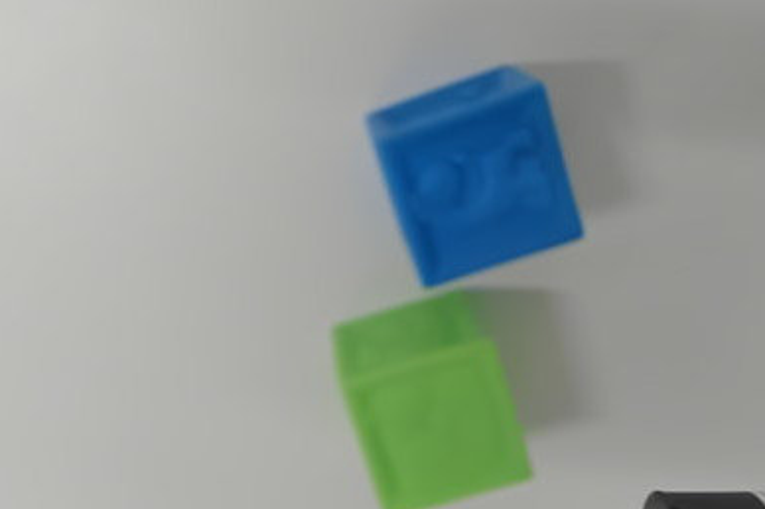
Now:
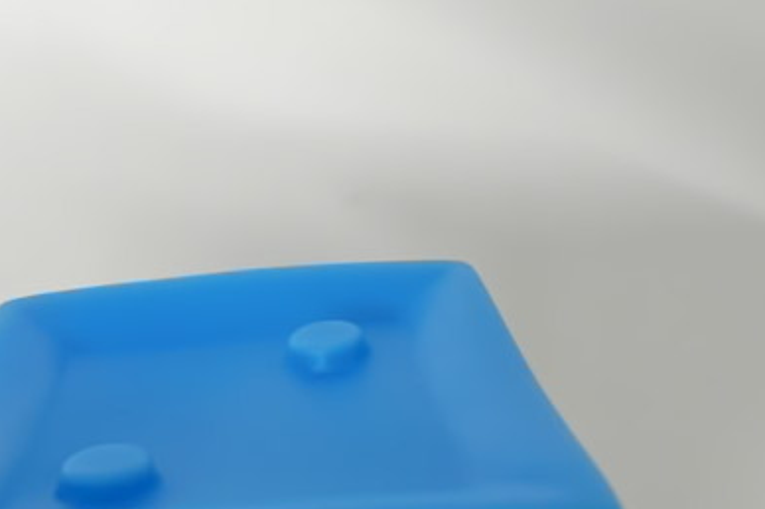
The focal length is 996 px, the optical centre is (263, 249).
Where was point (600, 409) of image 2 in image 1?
[673, 232]
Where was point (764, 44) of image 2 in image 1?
[705, 1]
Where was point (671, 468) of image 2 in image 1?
[726, 255]
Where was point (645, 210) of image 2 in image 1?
[665, 110]
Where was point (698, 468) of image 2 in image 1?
[743, 251]
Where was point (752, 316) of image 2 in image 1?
[747, 153]
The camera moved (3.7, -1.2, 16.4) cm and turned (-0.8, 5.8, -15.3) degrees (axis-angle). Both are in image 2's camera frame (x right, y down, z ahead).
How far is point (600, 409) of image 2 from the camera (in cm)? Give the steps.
In image 1: (673, 232)
Lens distortion: small
Without the rotation = (673, 232) rotated by (0.8, -5.8, 15.3) degrees = (553, 311)
Shift in y = 311 − 409 = -98 px
Pixels from centre = 311 − 249 = 62 px
Depth = (focal length × move down − pixels from centre × move ahead) / shift = (996 × (-1.2) − 62 × 16.4) / (-98) = (-1195.2 − 1016.8) / (-98) = -2212 / (-98) = 22.6 cm
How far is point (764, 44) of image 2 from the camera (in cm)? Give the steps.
In image 1: (705, 1)
Lens distortion: small
Without the rotation = (705, 1) rotated by (0.8, -5.8, 15.3) degrees = (640, 105)
Shift in x = 640 − 764 = -124 px
Pixels from centre = 640 − 263 = 377 px
Depth = (focal length × move right − pixels from centre × move ahead) / shift = (996 × 3.7 − 377 × 16.4) / (-124) = (3685.2 − 6182.8) / (-124) = -2497.6 / (-124) = 20.1 cm
